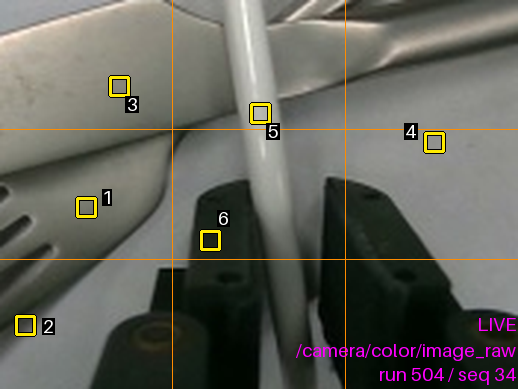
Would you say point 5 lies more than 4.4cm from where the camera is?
yes
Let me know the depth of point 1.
10.3cm
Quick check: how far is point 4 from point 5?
3.4cm
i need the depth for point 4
11.5cm
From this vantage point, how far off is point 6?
8.1cm
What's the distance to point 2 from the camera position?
10.4cm
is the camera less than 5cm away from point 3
no
